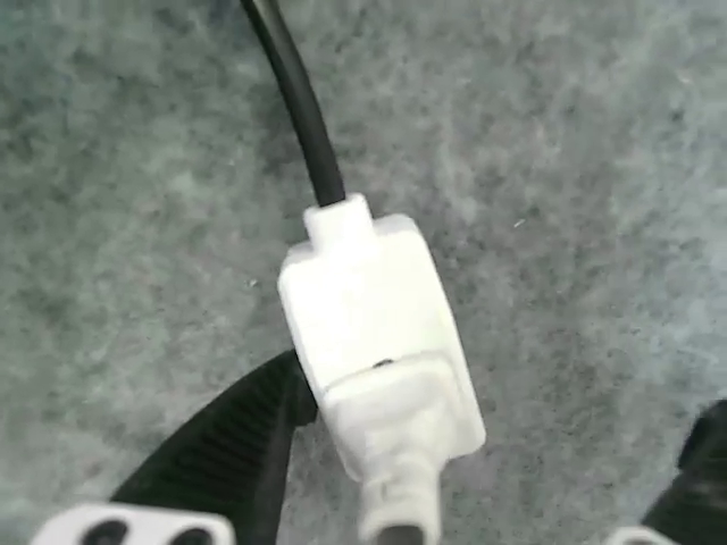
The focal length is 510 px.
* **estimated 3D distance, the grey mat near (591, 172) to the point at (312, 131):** 5.6 cm
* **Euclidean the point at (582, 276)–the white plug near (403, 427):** 5.1 cm
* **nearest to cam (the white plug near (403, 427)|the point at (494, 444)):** the white plug near (403, 427)
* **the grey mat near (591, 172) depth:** 10.2 cm
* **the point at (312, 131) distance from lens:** 8.6 cm
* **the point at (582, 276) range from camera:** 11.1 cm
